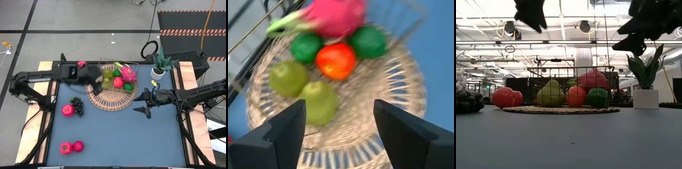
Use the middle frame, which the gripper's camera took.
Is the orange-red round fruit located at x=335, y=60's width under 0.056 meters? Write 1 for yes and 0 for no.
0
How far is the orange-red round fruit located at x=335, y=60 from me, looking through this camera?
Roughly 0.316 meters from the viewpoint.
